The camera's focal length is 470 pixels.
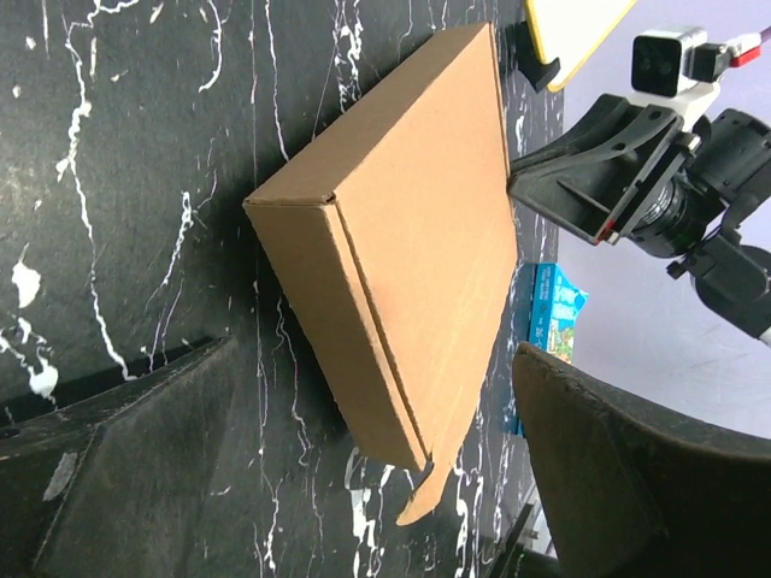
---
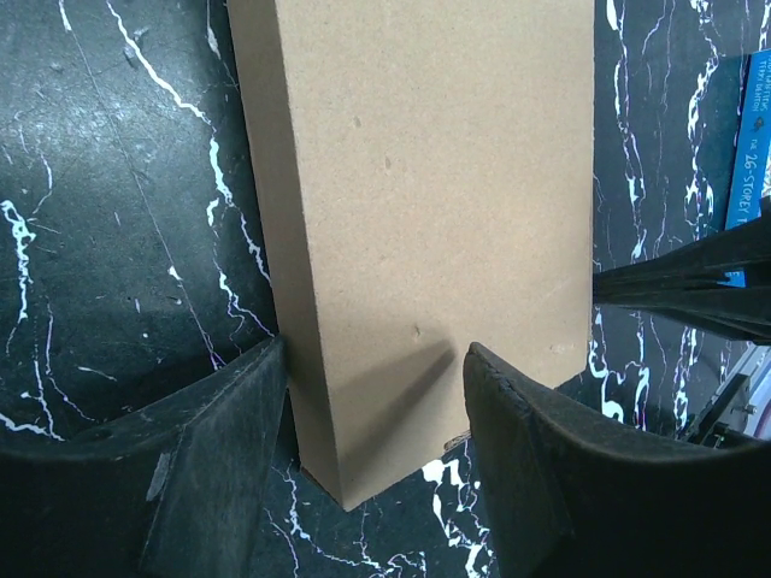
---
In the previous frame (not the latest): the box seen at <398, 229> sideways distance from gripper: right by 9 mm
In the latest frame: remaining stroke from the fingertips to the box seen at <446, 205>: 30 mm
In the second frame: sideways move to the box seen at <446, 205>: right by 23 mm
